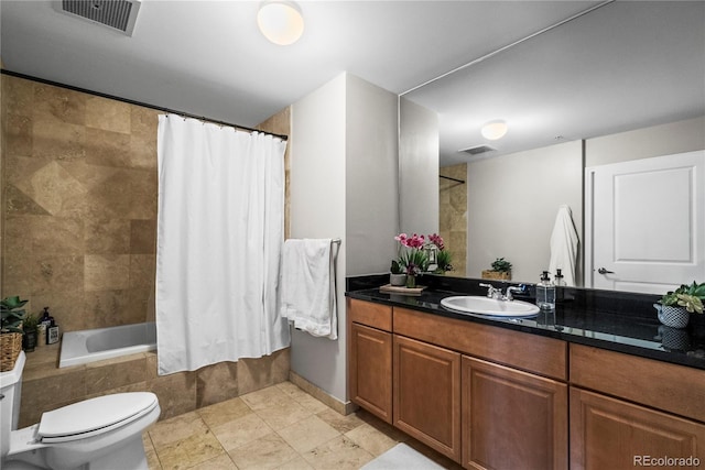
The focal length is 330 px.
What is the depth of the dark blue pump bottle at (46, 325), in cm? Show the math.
Edges: (47, 306), (48, 344)
Real size ≈ 26.4 cm
Apparent size = √((48 − 47)² + (344 − 306)²) = 38 px
Distance = focal length × real size ÷ apparent size = 330 × 26.4 ÷ 38 = 229.3 cm
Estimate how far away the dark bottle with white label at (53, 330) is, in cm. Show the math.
Edges: (51, 316), (51, 344)
Real size ≈ 19.3 cm
Apparent size = 344 − 316 = 28 px
Distance = focal length × real size ÷ apparent size = 330 × 19.3 ÷ 28 = 227.5 cm
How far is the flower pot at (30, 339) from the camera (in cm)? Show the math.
Edges: (30, 329), (29, 352)
Real size ≈ 15.0 cm
Apparent size = √((30 − 29)² + (352 − 329)²) = 23 px
Distance = focal length × real size ÷ apparent size = 330 × 15.0 ÷ 23 = 215.2 cm
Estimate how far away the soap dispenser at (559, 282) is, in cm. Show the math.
Edges: (557, 268), (562, 301)
Real size ≈ 17.4 cm
Apparent size = √((562 − 557)² + (301 − 268)²) = 33 px
Distance = focal length × real size ÷ apparent size = 330 × 17.4 ÷ 33 = 174.0 cm
